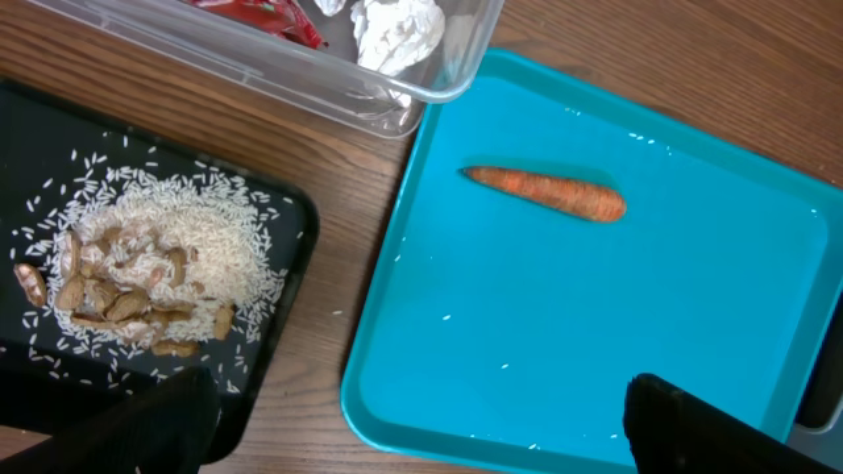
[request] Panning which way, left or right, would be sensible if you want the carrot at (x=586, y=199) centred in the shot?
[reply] right
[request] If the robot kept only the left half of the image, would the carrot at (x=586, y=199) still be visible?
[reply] no
